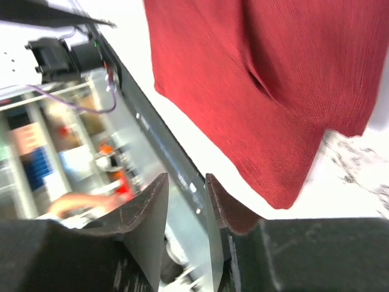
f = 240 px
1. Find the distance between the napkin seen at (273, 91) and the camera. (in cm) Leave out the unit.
14.6
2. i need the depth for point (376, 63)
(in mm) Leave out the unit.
98
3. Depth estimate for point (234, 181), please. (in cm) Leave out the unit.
27.5
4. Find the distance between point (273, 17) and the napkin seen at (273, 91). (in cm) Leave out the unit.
4.2
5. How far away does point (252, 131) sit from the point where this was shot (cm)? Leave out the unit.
20.7
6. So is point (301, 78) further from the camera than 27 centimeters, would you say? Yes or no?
no
